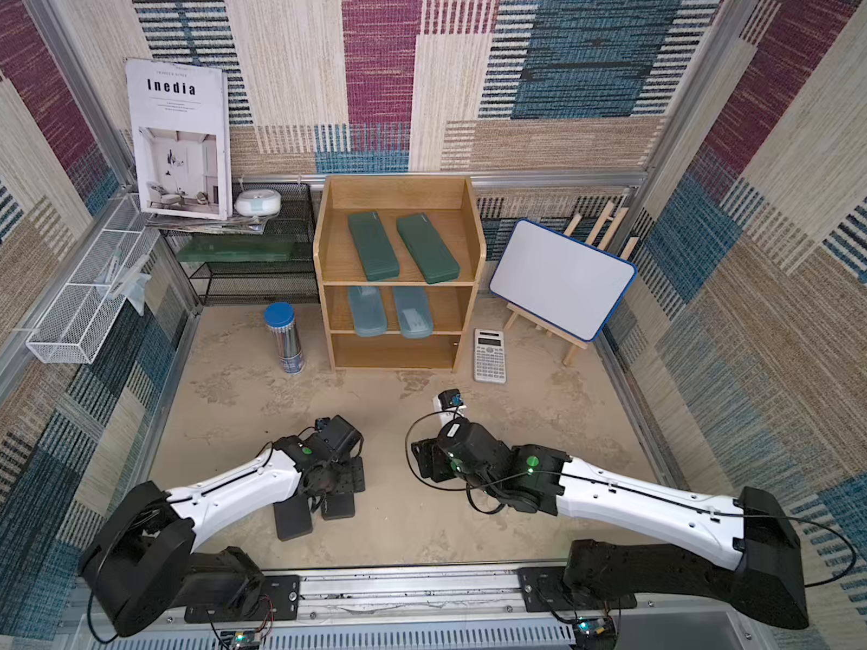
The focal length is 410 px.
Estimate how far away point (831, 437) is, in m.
0.60
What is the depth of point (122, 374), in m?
0.92
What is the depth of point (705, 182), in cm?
81.7
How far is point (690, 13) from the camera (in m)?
0.74
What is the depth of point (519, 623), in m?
0.73
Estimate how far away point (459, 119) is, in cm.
87.0
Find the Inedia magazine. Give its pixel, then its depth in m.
(182, 114), 0.775 m
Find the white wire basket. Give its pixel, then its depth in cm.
(72, 327), 71.8 cm
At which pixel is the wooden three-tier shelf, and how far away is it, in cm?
(403, 257), 86.9 cm
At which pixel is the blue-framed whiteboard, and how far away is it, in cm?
(579, 286), 94.4 cm
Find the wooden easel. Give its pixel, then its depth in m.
(627, 246), 0.909 m
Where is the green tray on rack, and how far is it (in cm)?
(199, 246), 101.2 cm
